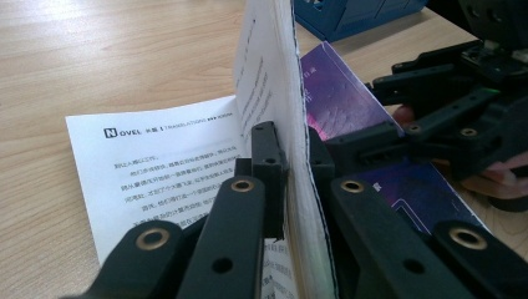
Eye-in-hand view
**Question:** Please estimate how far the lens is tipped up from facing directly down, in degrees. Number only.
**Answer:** 39

